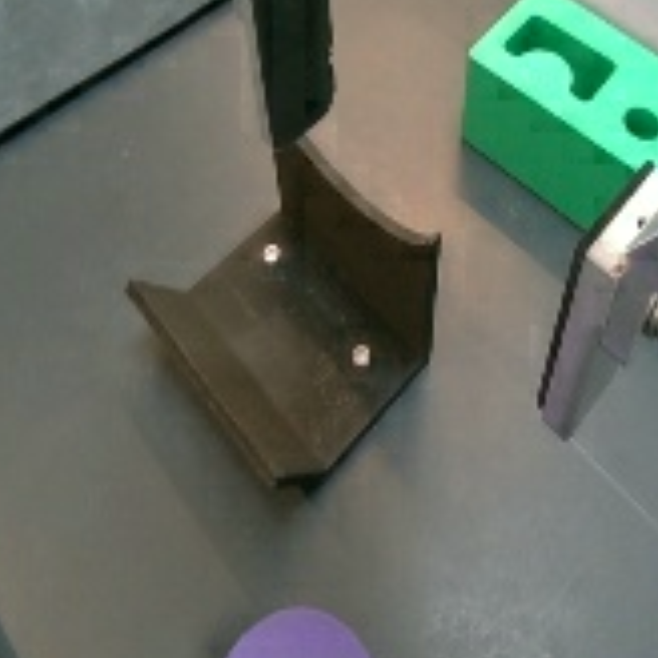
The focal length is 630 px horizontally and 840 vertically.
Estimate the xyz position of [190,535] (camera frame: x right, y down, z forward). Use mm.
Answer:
(-66, 75, 307)

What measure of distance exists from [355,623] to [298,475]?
5.7 cm

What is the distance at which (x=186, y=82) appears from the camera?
1.520 ft

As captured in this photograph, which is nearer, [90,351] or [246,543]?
[246,543]

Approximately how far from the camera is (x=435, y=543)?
29.5cm

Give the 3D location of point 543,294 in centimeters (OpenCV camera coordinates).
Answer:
(12.5, -1.5, 35.6)

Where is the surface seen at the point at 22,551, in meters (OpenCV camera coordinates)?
(-0.146, 0.080, 0.310)

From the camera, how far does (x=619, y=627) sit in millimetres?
269

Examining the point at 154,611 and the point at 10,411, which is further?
the point at 10,411

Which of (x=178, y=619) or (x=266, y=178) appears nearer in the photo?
(x=178, y=619)

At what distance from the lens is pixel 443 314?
355 mm

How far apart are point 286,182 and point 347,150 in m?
0.074

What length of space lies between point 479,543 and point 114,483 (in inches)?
7.19

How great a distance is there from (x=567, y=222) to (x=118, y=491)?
0.283 meters

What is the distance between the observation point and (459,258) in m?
0.373

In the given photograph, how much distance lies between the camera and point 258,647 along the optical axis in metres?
0.182

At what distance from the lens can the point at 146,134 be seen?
440 millimetres

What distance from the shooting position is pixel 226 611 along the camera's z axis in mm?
289

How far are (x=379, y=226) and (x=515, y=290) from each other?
101mm

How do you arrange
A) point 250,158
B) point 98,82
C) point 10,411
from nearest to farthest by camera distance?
point 10,411
point 250,158
point 98,82

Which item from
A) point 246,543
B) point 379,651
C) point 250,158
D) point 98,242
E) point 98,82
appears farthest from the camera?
point 98,82

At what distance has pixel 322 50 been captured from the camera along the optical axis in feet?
0.533

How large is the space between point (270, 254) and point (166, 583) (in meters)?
0.148
